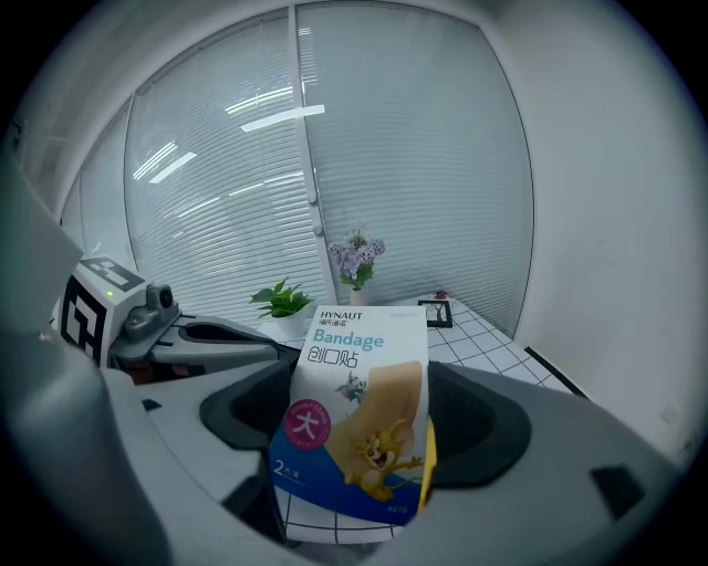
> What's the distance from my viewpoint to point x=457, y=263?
It's roughly 66.9 cm from the lens.
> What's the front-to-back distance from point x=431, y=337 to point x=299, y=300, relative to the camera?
Looks like 9.5 cm.
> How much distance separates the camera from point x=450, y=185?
Depth: 56.4 cm.
